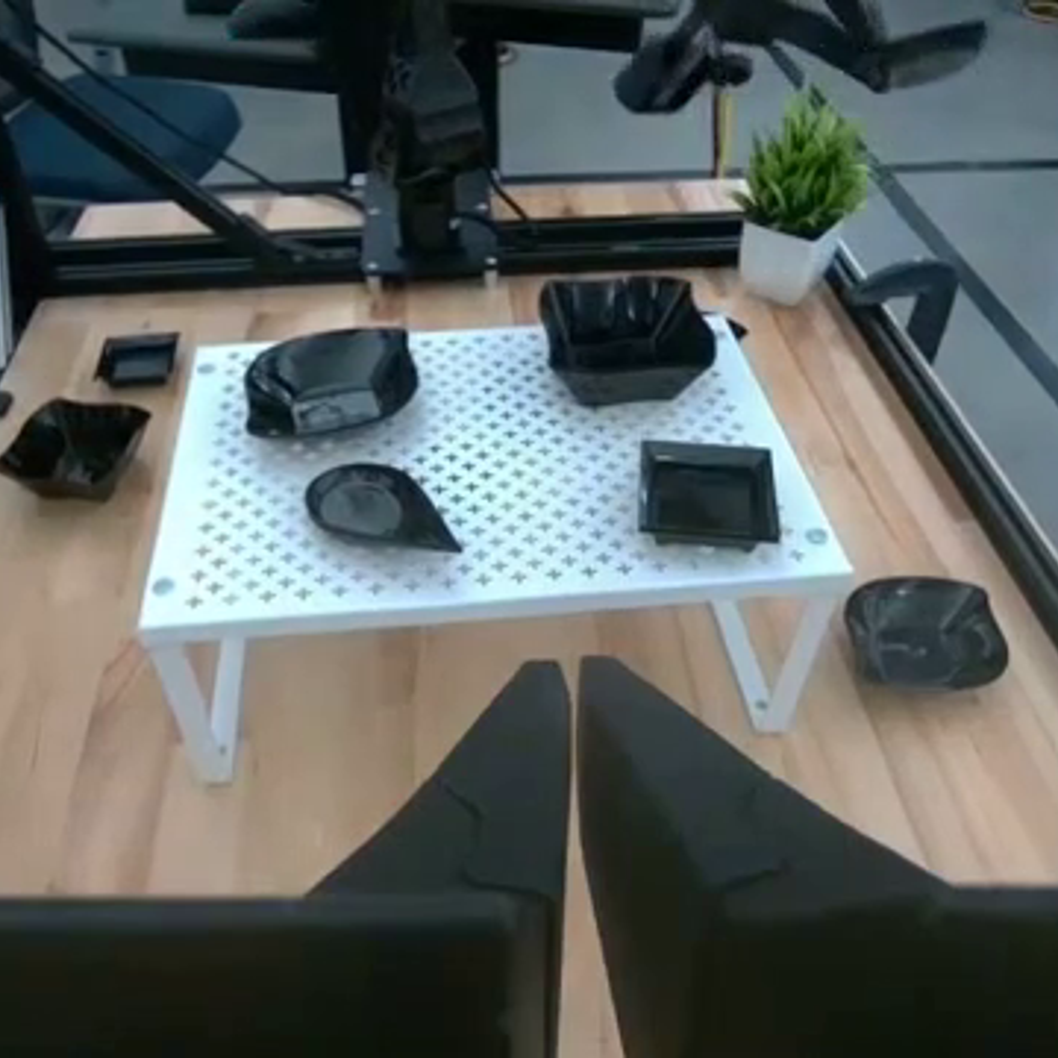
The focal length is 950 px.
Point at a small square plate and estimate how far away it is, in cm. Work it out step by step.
Pixel: (709, 498)
Edges: (641, 490), (773, 499)
Apparent size = √((773 - 641)² + (499 - 490)²) = 132 px
True size ≈ 6.1 cm
Distance = focal length × true size / apparent size = 950 × 6.1 / 132 = 43.9 cm
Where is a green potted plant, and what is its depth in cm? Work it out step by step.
Pixel: (806, 180)
Edges: (746, 285), (839, 115)
Apparent size = √((839 - 746)² + (285 - 115)²) = 194 px
True size ≈ 15.2 cm
Distance = focal length × true size / apparent size = 950 × 15.2 / 194 = 74.4 cm
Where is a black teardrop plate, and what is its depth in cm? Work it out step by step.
Pixel: (368, 504)
Edges: (306, 498), (435, 510)
Apparent size = √((435 - 306)² + (510 - 498)²) = 130 px
True size ≈ 6.2 cm
Distance = focal length × true size / apparent size = 950 × 6.2 / 130 = 45.3 cm
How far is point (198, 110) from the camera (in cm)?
144.0
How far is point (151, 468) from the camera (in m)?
0.688
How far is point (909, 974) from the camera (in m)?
0.039
